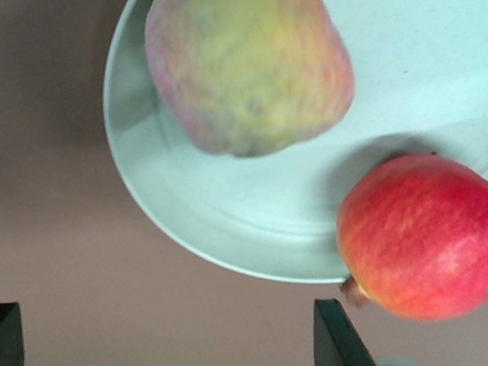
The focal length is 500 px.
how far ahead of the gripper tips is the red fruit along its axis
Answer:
2.8 cm
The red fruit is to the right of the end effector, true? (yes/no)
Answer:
yes
